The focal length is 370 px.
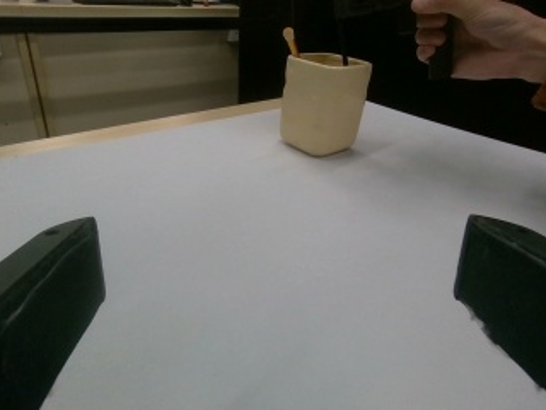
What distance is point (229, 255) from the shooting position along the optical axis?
287mm

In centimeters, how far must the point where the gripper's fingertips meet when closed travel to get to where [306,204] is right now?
25.8

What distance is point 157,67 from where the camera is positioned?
160.7 centimetres

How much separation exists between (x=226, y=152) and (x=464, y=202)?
0.273m

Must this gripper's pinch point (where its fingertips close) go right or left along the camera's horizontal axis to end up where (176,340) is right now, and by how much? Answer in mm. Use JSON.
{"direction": "left", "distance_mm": 57}

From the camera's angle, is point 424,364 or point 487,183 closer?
point 424,364

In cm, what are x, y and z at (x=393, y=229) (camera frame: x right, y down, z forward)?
(10.8, 2.3, 34.7)

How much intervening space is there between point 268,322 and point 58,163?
30.1cm

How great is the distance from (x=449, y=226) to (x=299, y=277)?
173 mm

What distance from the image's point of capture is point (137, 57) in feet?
4.988

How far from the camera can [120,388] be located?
0.184 m

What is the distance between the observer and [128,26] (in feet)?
3.581

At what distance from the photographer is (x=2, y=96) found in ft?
3.984

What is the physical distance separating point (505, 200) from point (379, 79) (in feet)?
2.780

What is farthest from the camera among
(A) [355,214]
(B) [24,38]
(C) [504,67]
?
(B) [24,38]

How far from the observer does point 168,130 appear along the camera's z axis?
19.75 inches

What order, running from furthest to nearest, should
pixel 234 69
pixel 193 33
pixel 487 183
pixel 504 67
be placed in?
1. pixel 234 69
2. pixel 193 33
3. pixel 487 183
4. pixel 504 67

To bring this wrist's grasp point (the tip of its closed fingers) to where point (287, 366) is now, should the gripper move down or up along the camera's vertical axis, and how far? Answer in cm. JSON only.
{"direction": "down", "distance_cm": 8.3}

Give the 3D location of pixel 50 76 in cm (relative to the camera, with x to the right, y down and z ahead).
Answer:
(-83.1, -48.1, 131.0)

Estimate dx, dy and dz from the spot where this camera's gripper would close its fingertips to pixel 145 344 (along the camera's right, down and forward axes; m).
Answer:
(-0.074, 0.073, 0.096)

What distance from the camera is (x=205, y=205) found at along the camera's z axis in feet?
1.133

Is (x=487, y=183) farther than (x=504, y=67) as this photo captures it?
Yes

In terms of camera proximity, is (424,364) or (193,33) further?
(193,33)

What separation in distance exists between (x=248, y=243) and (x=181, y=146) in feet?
0.690

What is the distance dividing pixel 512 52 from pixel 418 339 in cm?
31.8

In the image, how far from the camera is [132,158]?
41.6cm

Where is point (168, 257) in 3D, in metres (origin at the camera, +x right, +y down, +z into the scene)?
(-0.081, 0.040, 0.277)
